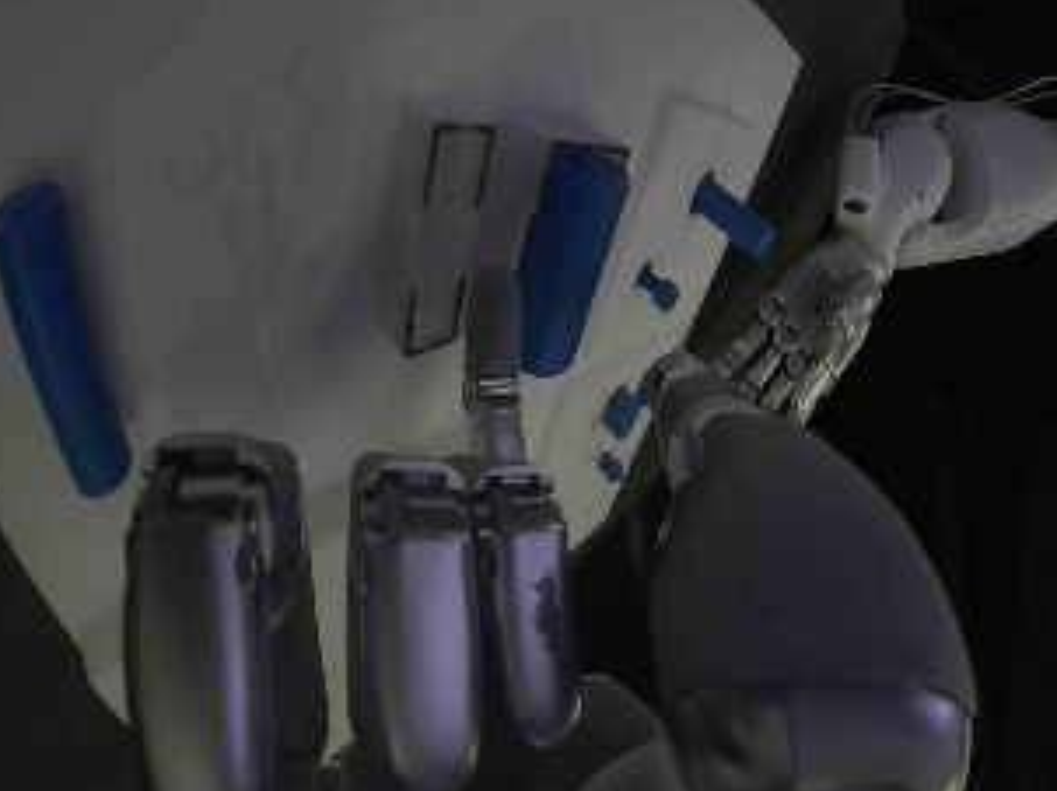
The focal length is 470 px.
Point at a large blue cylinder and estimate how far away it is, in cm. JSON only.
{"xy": [582, 190], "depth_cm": 12.8}
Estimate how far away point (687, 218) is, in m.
0.24
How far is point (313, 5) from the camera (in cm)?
7.2
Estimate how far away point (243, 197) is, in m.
0.08
